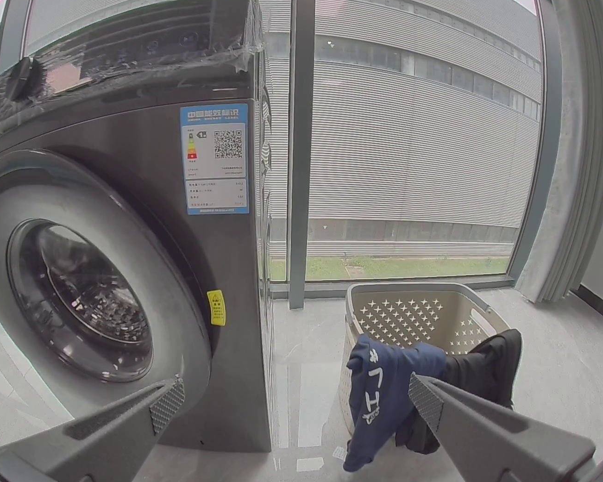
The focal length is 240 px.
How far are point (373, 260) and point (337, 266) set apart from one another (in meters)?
0.192

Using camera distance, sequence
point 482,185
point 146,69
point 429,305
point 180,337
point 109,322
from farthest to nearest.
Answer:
point 482,185
point 429,305
point 109,322
point 180,337
point 146,69

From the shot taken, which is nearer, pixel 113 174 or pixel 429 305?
pixel 113 174

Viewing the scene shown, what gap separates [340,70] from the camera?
2.892 ft

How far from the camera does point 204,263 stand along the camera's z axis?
26.4 centimetres

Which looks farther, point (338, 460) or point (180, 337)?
point (338, 460)

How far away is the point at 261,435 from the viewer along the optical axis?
0.421 m

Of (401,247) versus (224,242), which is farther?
(401,247)

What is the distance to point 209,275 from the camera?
270 mm

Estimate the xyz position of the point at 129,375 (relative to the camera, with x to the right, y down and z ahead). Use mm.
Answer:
(-295, 227, 317)

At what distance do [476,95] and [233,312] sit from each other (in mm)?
1437

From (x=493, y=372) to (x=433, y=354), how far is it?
182 mm

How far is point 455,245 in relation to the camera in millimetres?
1240

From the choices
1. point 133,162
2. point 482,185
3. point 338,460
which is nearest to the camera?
point 133,162

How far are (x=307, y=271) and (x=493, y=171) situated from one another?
3.840 ft

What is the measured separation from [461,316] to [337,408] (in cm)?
45.2

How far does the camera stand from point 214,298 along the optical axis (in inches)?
11.06

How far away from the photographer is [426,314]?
25.55 inches

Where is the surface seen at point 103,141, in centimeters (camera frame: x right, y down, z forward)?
(-20.8, -11.1, 20.1)

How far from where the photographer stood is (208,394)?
0.351 m

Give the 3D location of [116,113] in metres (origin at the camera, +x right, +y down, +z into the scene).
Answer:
(-0.187, -0.135, 0.193)

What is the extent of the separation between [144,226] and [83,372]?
38.5cm

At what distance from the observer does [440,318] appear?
2.136 feet
